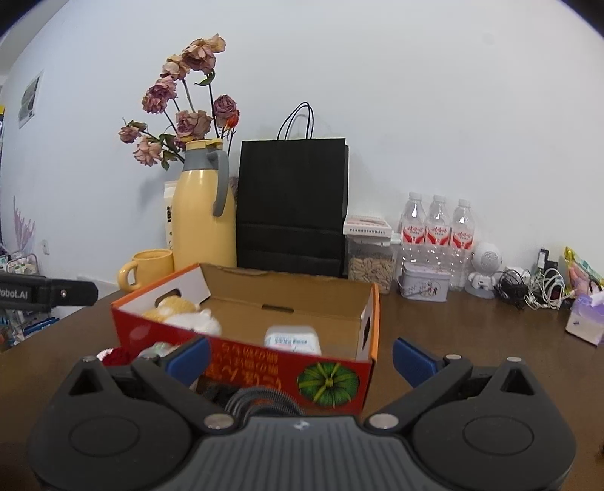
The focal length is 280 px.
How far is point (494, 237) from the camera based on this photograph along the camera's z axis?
60.6cm

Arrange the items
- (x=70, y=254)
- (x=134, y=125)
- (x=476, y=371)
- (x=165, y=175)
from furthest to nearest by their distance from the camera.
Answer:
(x=70, y=254), (x=165, y=175), (x=134, y=125), (x=476, y=371)

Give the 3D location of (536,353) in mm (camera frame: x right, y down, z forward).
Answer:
(391, 135, 331)

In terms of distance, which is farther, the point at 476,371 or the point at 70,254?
the point at 70,254

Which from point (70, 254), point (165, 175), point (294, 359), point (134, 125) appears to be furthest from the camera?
point (70, 254)

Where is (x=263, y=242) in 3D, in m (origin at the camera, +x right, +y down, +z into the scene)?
(-0.091, -0.070, 0.646)

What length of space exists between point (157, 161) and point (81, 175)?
0.701 meters

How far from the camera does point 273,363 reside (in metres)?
0.256

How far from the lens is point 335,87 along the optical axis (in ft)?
1.981

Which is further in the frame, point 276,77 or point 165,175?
point 165,175

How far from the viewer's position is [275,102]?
25.60 inches

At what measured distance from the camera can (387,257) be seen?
1.853 ft

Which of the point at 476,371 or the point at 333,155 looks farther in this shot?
the point at 333,155

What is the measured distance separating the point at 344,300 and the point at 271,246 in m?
0.254

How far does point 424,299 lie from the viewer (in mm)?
561

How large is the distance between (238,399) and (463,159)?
0.703 metres

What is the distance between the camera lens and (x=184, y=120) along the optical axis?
0.496 m

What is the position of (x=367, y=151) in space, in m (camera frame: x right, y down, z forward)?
(0.160, -0.298, 0.636)

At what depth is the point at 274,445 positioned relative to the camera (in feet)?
0.157

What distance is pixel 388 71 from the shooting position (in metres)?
0.557

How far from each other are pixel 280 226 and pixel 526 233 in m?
0.658

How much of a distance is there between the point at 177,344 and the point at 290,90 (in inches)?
26.38

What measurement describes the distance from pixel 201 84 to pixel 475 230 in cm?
71.5
